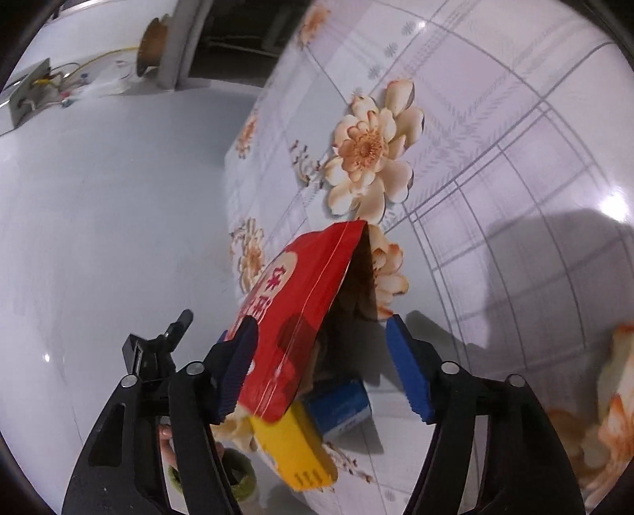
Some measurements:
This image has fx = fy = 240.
Q1. camera to pixel (415, 68) distance pls
I need it in centimetres.
A1. 8.9 centimetres

Q2. camera to pixel (360, 243) distance pls
I need it in centimetres.
A2. 13.5 centimetres

Q3. camera to pixel (120, 193) distance pls
I need it in centimetres.
A3. 40.3 centimetres

Q4. camera to pixel (448, 152) distance pls
I need it in centimetres.
A4. 8.3 centimetres

